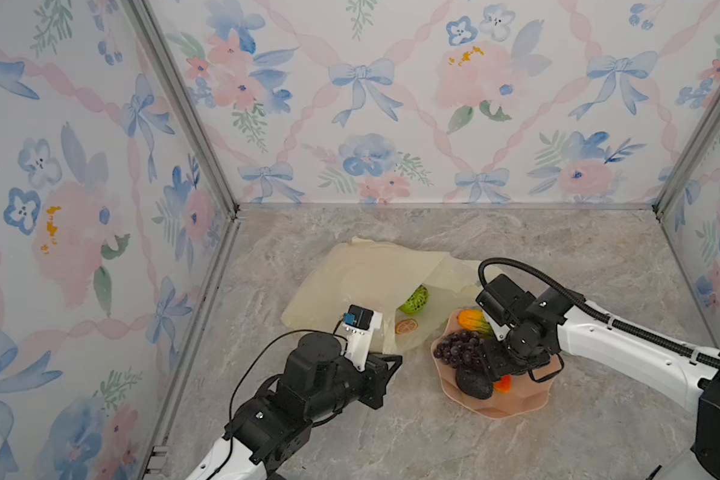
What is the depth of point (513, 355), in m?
0.73
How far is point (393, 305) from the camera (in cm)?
80.2
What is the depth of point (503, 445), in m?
0.85
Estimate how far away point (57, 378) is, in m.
0.66
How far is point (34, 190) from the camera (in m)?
0.62
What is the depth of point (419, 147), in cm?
114.4
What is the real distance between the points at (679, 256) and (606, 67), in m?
0.55
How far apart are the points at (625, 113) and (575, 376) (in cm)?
62.4
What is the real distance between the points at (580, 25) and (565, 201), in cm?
49.4
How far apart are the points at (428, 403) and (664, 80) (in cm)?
87.3
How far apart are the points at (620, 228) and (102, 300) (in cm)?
116.9
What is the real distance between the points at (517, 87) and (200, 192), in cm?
81.2
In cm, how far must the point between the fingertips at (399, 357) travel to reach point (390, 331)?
4.7
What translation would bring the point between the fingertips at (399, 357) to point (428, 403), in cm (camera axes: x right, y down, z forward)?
5.1, 12.2, 13.4
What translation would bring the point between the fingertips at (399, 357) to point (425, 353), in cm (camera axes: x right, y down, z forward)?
4.5, 3.6, 19.5
